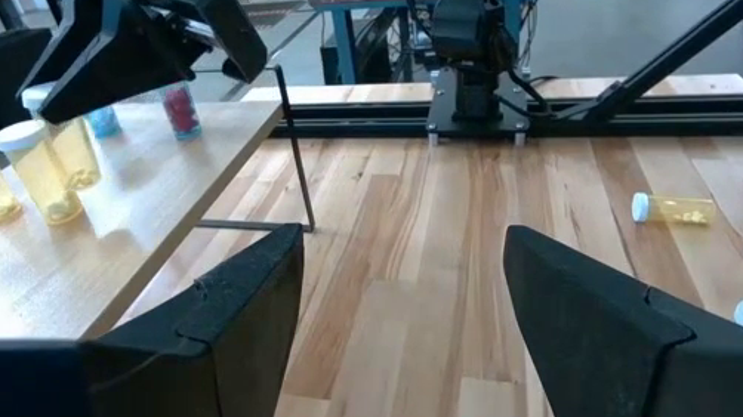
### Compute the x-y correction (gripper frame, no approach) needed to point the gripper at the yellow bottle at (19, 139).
left: 21.0 centimeters, down: 2.3 centimeters

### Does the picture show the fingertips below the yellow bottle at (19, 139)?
yes

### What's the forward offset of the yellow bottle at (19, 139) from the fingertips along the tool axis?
roughly 16.2 centimeters

